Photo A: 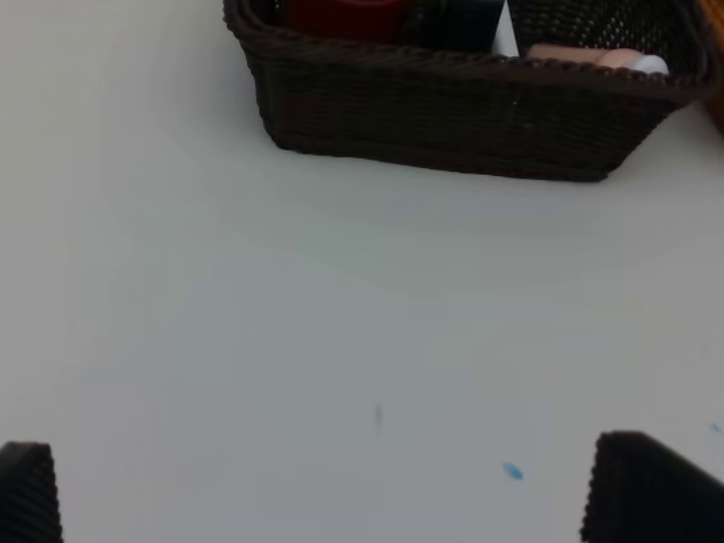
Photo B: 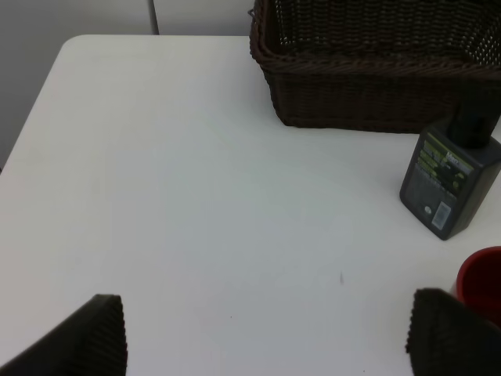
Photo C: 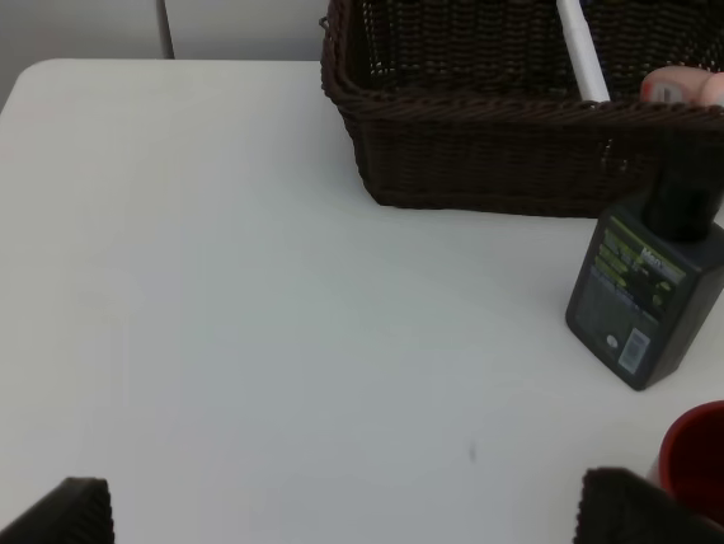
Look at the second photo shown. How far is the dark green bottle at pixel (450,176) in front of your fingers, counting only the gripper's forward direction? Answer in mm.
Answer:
278mm
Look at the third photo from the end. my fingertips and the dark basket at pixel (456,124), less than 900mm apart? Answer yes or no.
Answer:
yes
